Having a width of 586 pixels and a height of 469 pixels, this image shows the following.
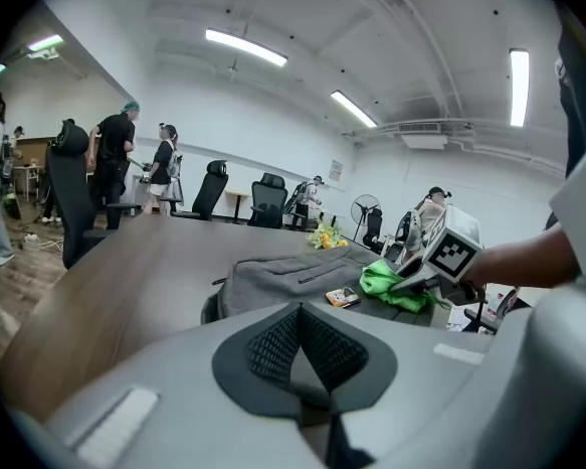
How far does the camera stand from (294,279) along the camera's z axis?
1.005 ft

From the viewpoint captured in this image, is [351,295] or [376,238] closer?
[351,295]

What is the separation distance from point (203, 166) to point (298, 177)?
7.281 feet

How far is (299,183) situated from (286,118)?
5.327 feet

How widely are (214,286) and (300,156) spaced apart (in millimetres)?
3809

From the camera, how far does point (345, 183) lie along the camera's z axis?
4.418m

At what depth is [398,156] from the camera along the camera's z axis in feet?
10.246

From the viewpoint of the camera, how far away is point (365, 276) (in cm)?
30.4

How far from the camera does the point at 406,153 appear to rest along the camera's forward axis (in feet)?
9.640

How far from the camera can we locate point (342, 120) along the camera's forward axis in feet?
10.315

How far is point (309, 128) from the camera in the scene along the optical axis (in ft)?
10.786

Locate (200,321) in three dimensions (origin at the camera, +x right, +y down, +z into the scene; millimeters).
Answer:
(-132, 125, 182)

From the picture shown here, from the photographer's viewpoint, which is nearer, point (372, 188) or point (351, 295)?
point (351, 295)

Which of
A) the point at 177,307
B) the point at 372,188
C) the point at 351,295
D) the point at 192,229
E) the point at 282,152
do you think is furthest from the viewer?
the point at 372,188

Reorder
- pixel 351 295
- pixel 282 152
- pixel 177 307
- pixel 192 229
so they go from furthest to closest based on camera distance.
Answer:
pixel 282 152 → pixel 192 229 → pixel 351 295 → pixel 177 307

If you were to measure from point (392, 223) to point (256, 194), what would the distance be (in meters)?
3.230

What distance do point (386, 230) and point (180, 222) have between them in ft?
13.063

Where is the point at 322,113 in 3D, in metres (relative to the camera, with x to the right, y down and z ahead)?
(0.696, -2.960, 3.054)

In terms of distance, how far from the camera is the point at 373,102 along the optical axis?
2.282 metres

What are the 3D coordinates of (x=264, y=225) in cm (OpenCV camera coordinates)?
(-36.4, -11.0, 193.7)

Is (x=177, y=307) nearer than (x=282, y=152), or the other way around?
(x=177, y=307)

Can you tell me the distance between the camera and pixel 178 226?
48.7cm

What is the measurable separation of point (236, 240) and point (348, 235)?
4.202m
